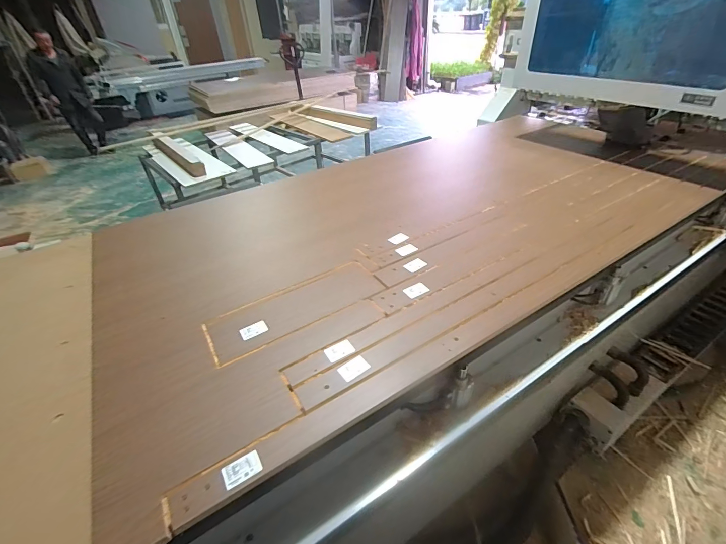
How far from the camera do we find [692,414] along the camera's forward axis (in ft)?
5.301

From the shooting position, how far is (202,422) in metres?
0.701

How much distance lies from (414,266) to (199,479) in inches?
28.44

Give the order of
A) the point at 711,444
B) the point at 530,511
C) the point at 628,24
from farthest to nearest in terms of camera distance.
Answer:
the point at 711,444 > the point at 628,24 > the point at 530,511

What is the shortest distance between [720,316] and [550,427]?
105.6cm

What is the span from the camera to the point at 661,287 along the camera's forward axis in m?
1.177

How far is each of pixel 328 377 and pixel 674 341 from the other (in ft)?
5.628

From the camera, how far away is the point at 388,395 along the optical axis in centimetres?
72.4

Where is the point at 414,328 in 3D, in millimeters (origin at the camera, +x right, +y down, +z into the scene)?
(123, 135, 849)

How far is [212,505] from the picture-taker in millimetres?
575

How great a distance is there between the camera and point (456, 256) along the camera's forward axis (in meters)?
1.076

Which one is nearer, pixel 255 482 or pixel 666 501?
pixel 255 482

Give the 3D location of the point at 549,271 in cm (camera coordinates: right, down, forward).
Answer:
(52.6, -0.2, 99.5)

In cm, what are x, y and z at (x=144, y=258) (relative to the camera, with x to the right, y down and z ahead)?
(-72.7, -4.6, 117.1)

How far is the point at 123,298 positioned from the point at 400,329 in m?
0.785

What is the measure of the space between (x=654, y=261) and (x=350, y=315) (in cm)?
115.1

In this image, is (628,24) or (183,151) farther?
(183,151)

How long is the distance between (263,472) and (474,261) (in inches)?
30.26

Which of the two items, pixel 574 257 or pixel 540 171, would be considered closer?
pixel 574 257

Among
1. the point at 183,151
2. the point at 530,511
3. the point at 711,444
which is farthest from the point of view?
the point at 183,151

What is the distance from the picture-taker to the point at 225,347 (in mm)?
835

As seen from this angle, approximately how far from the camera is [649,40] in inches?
53.32

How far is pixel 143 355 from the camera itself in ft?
2.759
